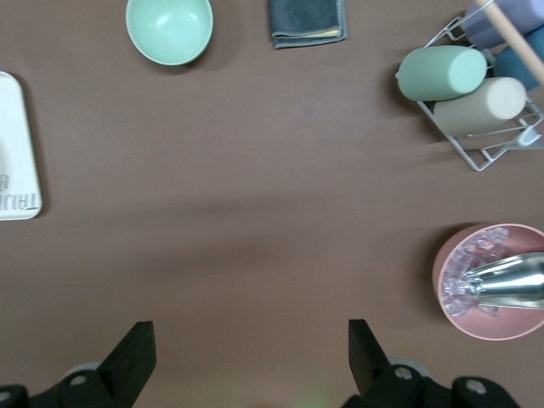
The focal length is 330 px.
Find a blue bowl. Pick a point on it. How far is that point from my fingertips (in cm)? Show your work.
Where the fingertips would meet: at (252, 325), depth ~ 16.4 cm
Blue bowl: at (168, 30), depth ~ 54.3 cm
Forward = object depth - fingertip depth = 54.3 - 16.4 = 37.9 cm
Right of the fingertips ~ -16.4 cm
Down from the fingertips ~ -35.1 cm
Total distance = sqrt(forward**2 + right**2 + down**2) = sqrt(37.9**2 + (-16.4)**2 + (-35.1)**2) = 54.2 cm
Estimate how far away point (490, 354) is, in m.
0.632
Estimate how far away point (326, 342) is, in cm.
64.2
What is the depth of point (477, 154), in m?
0.570
